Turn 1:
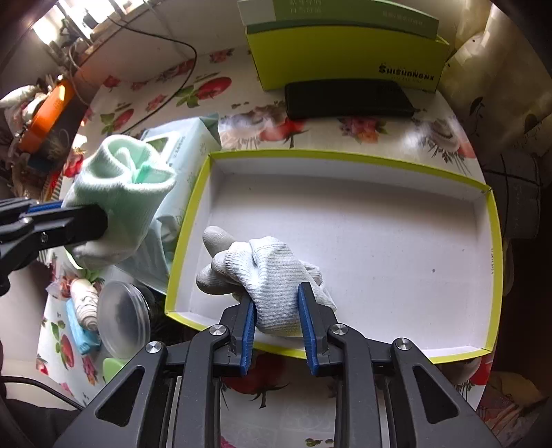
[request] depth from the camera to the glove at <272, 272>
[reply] 0.112 m
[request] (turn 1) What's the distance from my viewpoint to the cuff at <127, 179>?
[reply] 0.077 m
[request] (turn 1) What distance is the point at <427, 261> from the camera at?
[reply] 0.147 m
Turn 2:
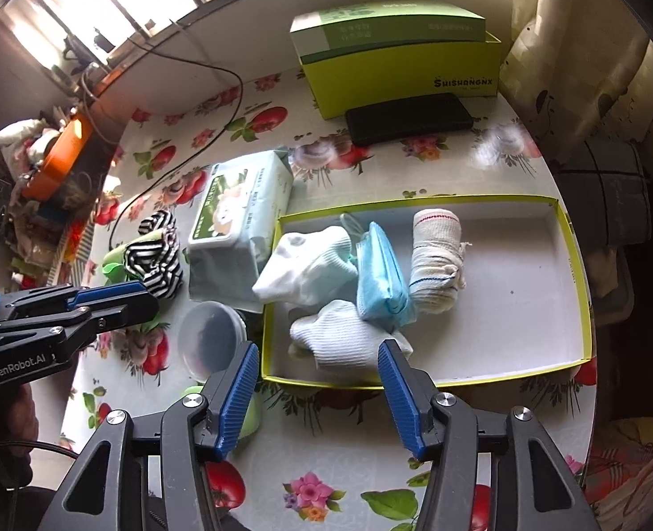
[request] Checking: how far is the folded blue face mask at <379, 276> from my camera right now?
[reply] 0.191 m
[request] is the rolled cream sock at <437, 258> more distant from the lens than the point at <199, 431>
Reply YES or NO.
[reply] YES
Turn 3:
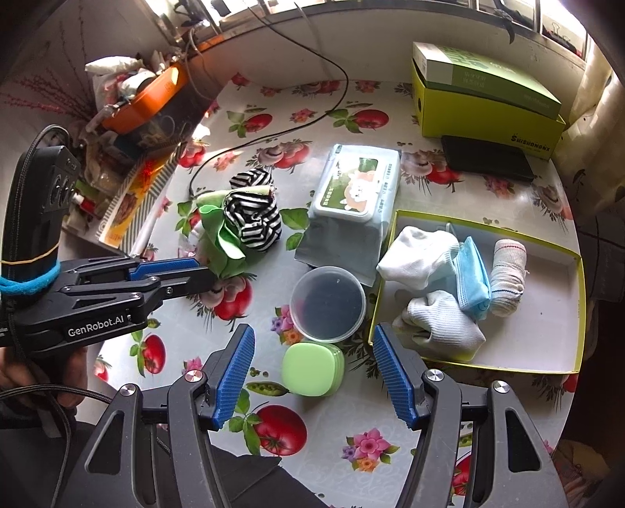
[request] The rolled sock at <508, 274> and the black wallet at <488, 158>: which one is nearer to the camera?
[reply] the rolled sock
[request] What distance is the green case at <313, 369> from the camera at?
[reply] 0.195 m
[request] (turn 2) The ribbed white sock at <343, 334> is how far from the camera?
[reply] 0.185 m
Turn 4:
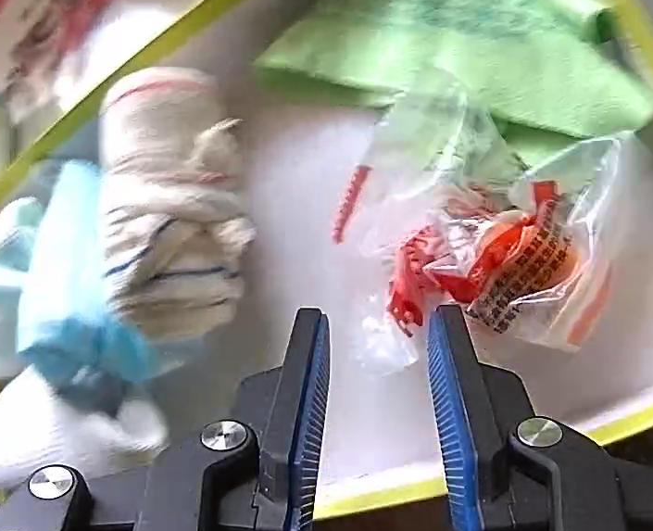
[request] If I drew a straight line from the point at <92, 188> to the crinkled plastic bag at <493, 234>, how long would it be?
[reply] 0.150 m
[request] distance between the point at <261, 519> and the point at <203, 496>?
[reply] 0.008 m
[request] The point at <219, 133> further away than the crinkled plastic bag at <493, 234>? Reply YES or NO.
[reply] YES
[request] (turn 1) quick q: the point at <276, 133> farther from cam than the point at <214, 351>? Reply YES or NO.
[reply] YES
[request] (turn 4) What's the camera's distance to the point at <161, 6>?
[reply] 0.235 m
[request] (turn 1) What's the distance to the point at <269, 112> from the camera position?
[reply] 0.235 m
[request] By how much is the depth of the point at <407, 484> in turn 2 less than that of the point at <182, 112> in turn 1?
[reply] 0.109 m
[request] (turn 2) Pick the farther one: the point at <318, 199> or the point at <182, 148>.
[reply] the point at <182, 148>
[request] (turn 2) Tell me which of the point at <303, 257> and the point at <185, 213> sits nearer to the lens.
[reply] the point at <303, 257>
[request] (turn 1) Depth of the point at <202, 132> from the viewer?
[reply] 0.181 m
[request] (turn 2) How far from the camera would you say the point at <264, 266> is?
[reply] 0.240 m
